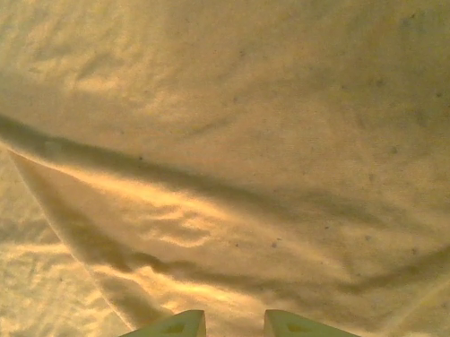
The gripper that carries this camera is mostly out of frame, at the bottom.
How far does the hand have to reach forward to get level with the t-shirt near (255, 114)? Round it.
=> 4 inches
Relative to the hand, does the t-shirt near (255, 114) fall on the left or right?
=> right
